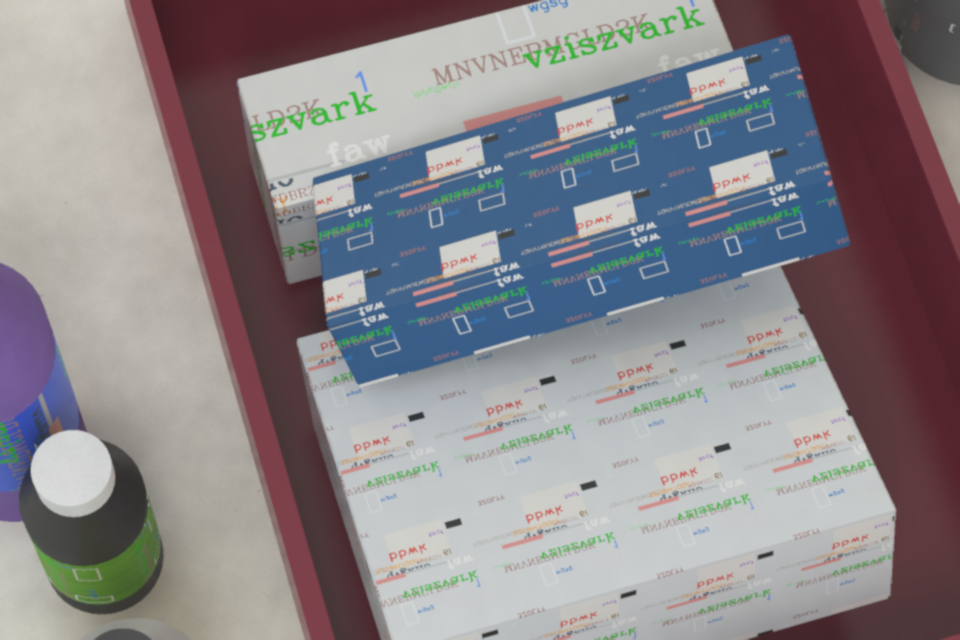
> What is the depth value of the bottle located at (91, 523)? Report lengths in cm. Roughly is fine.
108 centimetres
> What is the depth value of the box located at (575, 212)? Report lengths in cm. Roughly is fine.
110 centimetres
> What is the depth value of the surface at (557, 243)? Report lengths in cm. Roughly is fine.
109 centimetres
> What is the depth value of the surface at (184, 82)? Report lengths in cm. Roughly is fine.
125 centimetres
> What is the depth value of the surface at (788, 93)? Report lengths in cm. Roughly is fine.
110 centimetres
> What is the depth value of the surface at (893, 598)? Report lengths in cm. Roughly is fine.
116 centimetres
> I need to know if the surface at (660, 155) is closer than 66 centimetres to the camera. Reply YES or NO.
NO
